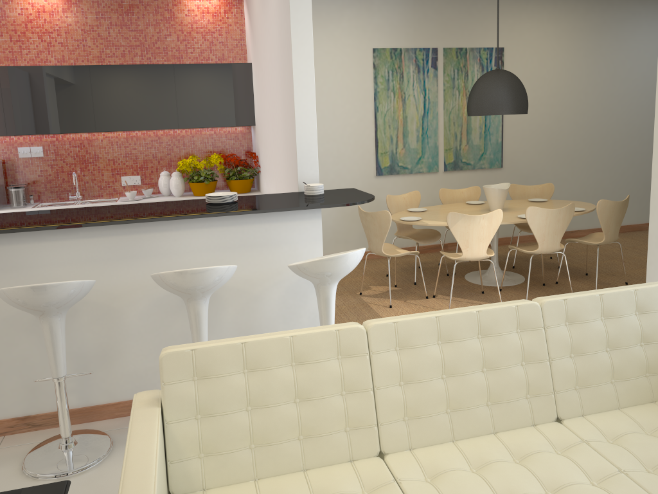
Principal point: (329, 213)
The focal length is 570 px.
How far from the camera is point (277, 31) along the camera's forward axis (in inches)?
176

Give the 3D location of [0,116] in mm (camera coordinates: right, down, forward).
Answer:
(-3168, -938, 5493)

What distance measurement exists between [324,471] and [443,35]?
5.89 metres

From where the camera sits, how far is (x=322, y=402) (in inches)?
84.7

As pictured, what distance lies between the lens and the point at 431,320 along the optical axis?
2299 mm

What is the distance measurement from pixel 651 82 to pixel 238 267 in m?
6.88

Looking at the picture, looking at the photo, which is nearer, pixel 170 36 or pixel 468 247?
pixel 468 247

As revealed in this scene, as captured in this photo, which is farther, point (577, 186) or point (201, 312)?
point (577, 186)

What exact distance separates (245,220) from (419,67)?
4160 mm

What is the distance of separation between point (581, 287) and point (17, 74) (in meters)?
5.87

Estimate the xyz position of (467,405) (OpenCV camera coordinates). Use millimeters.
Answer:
(557, 772, 2287)

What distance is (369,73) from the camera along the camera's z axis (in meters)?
6.73

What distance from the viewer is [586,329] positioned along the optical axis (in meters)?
2.46

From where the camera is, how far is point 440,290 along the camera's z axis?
18.7 ft

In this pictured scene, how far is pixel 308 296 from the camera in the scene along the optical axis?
144 inches

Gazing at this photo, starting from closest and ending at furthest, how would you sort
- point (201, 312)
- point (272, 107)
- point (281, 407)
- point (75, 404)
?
point (281, 407) < point (201, 312) < point (75, 404) < point (272, 107)

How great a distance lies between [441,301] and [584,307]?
2.93 meters

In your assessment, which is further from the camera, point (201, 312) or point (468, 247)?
point (468, 247)

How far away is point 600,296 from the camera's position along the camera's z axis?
250 centimetres

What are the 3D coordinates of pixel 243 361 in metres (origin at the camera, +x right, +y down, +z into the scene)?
(-0.32, 0.55, 2.11)

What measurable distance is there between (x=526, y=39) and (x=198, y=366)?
6.53 m

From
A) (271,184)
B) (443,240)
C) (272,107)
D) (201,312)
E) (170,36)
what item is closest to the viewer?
(201,312)

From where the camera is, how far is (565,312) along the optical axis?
2.45m
